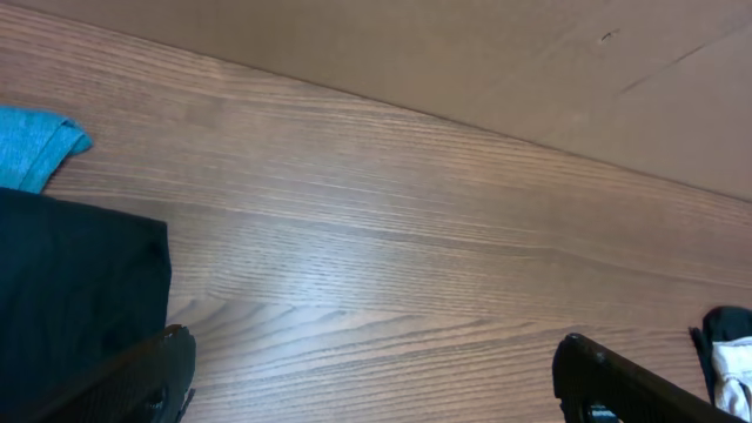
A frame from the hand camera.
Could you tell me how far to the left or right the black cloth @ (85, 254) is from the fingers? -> Just about 21.5 centimeters left.
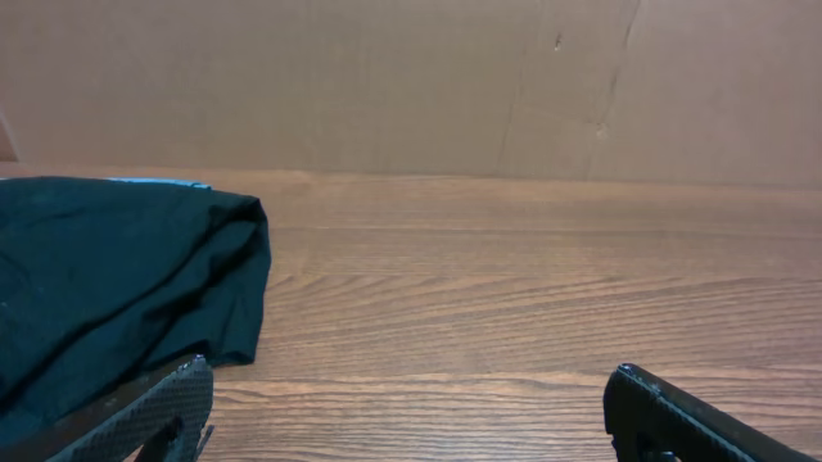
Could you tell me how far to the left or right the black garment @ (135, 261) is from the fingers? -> Just about 20.0 centimeters left.
